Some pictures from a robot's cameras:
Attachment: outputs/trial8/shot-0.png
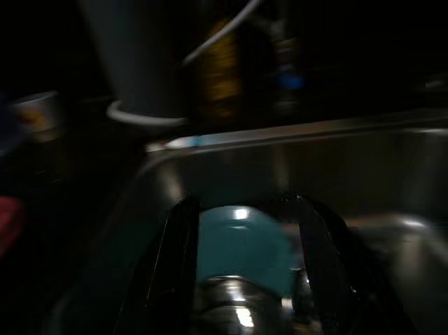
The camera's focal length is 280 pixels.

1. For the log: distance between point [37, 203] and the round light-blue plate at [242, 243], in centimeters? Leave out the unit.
29.9
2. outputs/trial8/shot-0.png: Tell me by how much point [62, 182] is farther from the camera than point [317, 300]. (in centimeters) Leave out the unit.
29.2
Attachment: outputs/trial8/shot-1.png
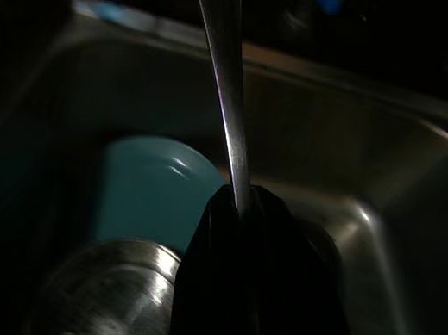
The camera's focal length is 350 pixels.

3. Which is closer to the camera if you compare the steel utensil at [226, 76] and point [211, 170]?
steel utensil at [226, 76]
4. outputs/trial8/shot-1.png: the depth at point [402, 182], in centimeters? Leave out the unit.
47.2
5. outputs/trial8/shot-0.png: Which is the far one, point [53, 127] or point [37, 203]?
point [53, 127]
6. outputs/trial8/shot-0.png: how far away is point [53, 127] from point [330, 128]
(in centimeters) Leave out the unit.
50.3
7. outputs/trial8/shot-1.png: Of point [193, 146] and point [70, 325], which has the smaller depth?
point [70, 325]
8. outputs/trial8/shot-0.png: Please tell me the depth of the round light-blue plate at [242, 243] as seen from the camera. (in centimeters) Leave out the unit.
46.7
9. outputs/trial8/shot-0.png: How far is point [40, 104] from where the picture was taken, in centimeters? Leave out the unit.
50.3
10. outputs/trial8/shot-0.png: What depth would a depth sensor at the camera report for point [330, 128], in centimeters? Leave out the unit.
45.2
